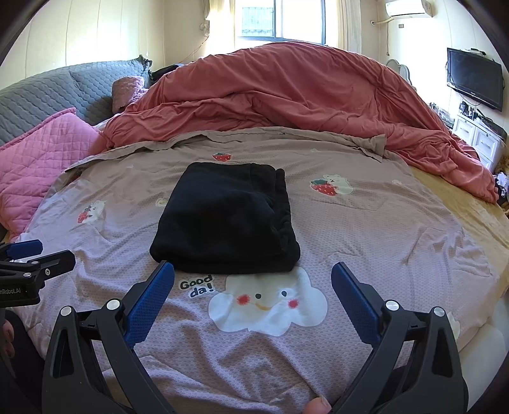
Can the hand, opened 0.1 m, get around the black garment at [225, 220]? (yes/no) No.
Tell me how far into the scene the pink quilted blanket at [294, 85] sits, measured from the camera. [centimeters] ~63.3 cm.
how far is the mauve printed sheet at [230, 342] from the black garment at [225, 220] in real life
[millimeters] ~156 mm.
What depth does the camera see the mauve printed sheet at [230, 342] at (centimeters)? ~17.2 cm.
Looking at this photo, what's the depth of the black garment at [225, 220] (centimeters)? ~26.2 cm.
